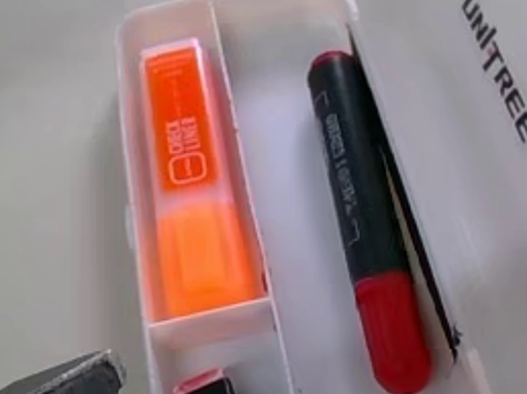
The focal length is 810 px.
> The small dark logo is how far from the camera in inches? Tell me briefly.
Approximately 8.4 inches.
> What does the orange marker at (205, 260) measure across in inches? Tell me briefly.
Approximately 1.0 inches.
